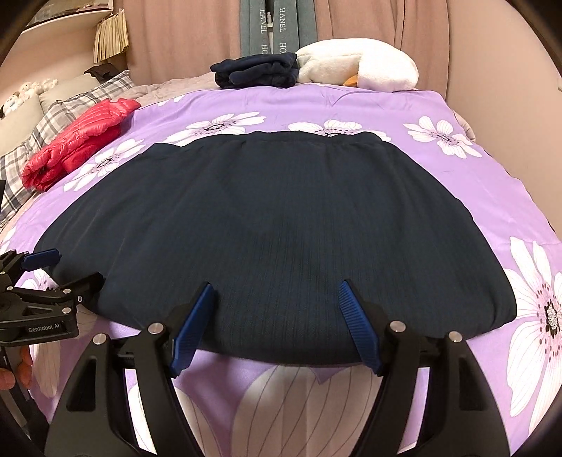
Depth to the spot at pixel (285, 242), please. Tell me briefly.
Along the camera's viewing axis, the spot at pixel (285, 242) is 0.149 m out.

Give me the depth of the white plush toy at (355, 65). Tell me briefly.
The range from the camera to the white plush toy at (355, 65) is 0.545 m.

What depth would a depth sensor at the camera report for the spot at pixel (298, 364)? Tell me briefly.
The spot at pixel (298, 364) appears at a camera distance of 0.113 m.

